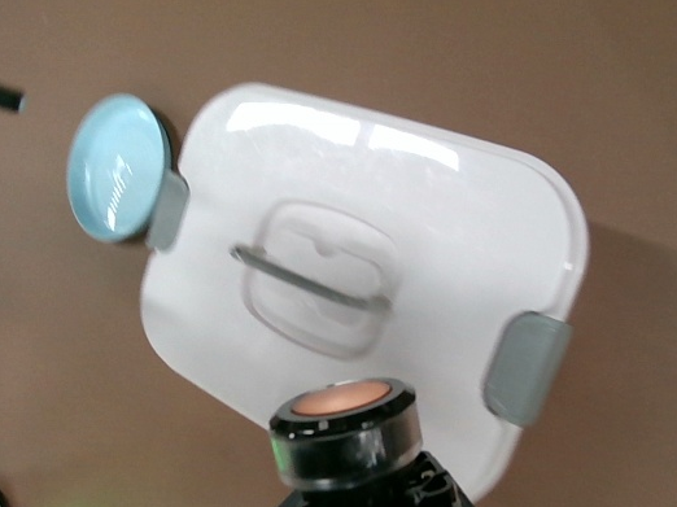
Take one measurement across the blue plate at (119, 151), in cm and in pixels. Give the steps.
True size ≈ 18.7 cm
Opposite edges: (90, 235), (141, 102)
Size in the image = √((141 − 90)² + (235 − 102)²) = 142 px
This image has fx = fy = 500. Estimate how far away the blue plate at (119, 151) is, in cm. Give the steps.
Depth = focal length × true size / size in the image = 500 × 18.7 / 142 = 65.8 cm
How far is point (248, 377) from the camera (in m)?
0.378
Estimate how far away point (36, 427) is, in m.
0.723
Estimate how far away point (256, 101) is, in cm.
37.7
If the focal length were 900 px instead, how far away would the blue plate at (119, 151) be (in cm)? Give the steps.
Depth = focal length × true size / size in the image = 900 × 18.7 / 142 = 118.5 cm
